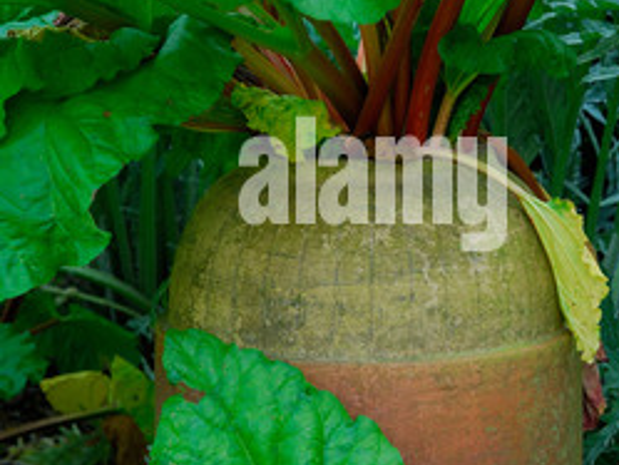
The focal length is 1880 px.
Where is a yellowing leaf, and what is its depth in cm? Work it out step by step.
Location: (573, 269)
Endpoints: (550, 202), (592, 361)
Size in pixels = sqrt((592 - 550)^2 + (361 - 202)^2) = 164 px
Actual size ≈ 13.2 cm
Depth = focal length * actual size / size in pixels = 1880 * 13.2 / 164 = 151.3 cm
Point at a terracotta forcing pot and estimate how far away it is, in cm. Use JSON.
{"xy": [431, 406], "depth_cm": 143.6}
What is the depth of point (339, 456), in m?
1.400
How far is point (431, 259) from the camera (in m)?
1.451
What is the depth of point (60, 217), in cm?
139.3
